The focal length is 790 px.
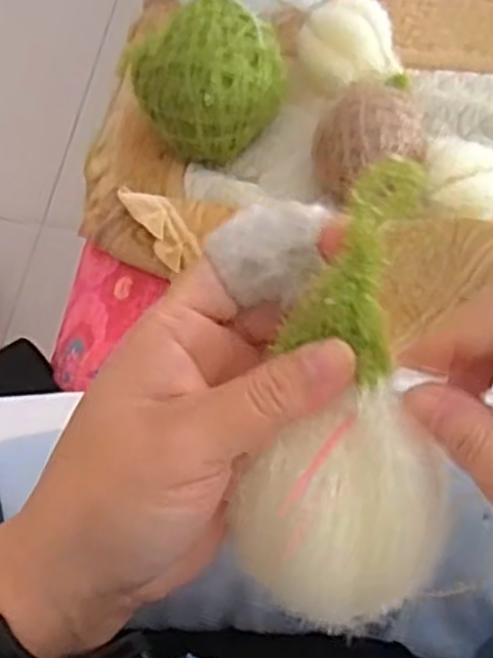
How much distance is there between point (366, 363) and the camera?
24.3 centimetres

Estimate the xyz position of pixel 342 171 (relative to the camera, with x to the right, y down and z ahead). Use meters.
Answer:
(0.082, -0.132, 0.686)

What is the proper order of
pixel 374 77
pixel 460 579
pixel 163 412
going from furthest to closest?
pixel 374 77
pixel 460 579
pixel 163 412

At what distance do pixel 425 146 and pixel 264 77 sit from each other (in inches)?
5.87

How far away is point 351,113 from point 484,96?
0.193m

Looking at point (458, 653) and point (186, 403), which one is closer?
point (186, 403)

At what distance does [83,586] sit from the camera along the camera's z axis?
0.813 feet

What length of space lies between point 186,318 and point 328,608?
0.365 ft

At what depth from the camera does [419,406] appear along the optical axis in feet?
0.846

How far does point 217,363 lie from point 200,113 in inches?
18.07

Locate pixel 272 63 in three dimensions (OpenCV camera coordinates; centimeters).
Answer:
(2.3, -22.4, 69.6)

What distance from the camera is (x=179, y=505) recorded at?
0.238 metres

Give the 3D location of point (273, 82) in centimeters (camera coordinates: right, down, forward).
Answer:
(2.4, -20.9, 70.1)

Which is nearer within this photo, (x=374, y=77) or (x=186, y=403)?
(x=186, y=403)

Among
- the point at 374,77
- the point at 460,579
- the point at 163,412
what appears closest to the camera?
the point at 163,412

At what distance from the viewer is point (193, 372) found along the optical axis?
256 millimetres

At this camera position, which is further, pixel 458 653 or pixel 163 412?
pixel 458 653

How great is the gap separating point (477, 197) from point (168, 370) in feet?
1.573

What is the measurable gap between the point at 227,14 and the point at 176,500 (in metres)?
0.553

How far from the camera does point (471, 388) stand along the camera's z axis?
0.284 metres

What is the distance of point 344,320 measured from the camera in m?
0.245

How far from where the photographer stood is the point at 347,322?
0.803ft

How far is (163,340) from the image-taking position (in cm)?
25.9
